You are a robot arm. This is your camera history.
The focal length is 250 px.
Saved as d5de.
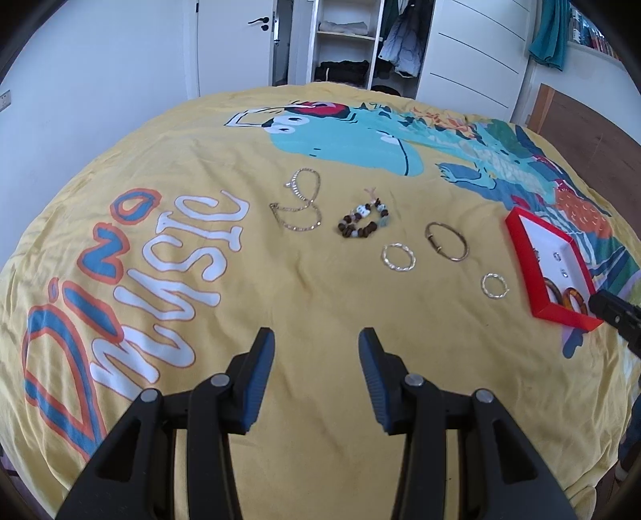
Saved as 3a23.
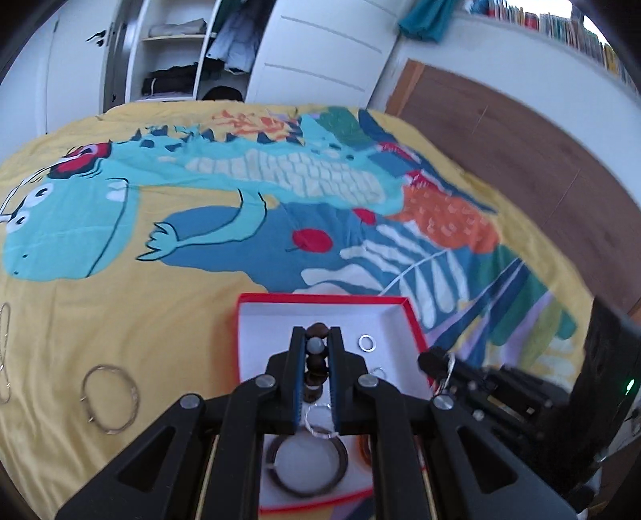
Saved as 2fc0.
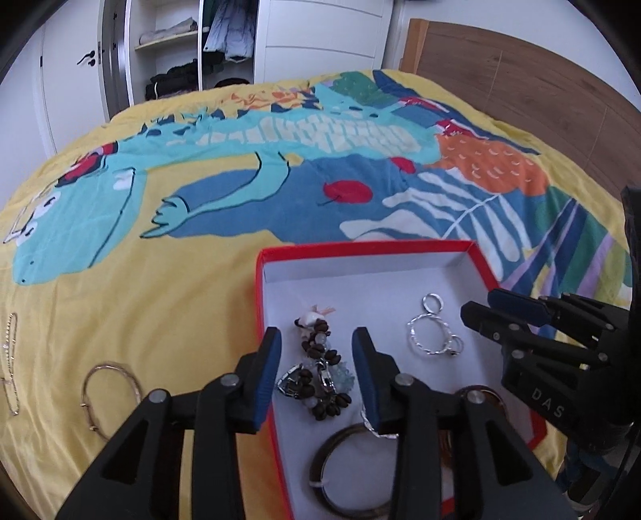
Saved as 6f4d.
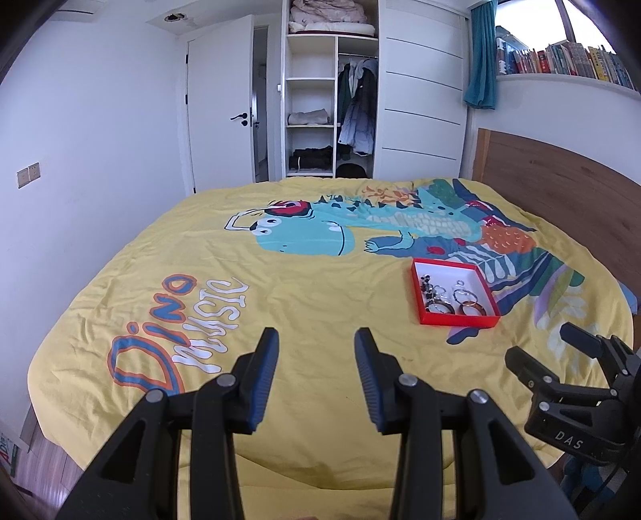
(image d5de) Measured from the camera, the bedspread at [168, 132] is 48cm away.
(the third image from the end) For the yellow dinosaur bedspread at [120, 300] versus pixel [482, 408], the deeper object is the yellow dinosaur bedspread at [120, 300].
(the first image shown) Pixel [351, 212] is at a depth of 31cm.
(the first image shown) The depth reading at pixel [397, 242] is 29cm.
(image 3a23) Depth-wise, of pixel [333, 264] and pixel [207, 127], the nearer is pixel [333, 264].
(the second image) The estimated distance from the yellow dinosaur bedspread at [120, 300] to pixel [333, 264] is 28cm.
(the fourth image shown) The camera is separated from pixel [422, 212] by 99cm.
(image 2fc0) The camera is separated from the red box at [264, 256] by 18cm.
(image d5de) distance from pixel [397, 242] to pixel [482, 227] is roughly 18cm
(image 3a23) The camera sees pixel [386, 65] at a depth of 109cm.
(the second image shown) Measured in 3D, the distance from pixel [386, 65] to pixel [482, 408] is 171cm.
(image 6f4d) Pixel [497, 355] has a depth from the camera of 39cm.
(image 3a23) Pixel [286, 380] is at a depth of 8cm.
